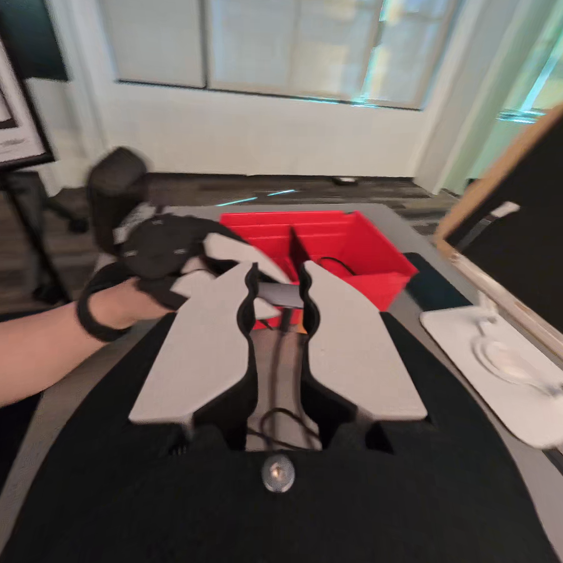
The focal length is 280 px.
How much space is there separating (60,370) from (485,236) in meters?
0.57

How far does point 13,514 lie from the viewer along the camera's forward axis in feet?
0.83

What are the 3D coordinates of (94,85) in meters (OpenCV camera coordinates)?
(-1.472, -1.543, 2.185)

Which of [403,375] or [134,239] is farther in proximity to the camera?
[134,239]

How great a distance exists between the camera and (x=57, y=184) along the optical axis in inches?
90.13

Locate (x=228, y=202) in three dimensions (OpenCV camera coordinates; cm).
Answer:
(-47.1, -70.4, 246.1)

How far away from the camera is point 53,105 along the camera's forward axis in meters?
2.02

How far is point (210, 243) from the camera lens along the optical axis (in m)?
0.27

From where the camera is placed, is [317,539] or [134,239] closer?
[317,539]

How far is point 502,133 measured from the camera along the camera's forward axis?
10.982 ft

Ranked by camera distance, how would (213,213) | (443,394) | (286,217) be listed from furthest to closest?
(213,213), (286,217), (443,394)

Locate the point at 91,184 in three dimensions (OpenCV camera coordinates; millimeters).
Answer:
(-123, -63, 179)

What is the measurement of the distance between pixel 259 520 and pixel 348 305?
0.07 meters

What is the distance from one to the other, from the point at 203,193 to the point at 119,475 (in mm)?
2735

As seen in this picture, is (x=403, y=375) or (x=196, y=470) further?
(x=403, y=375)

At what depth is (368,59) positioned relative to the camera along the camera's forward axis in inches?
101.75

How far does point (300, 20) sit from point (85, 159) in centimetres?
212.9

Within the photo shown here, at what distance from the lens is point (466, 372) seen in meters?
0.41

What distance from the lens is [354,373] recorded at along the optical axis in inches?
2.90

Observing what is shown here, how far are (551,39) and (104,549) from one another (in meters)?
4.75

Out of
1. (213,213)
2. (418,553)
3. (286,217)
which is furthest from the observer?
(213,213)

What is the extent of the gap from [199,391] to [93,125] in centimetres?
289.4

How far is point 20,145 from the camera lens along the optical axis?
702 mm
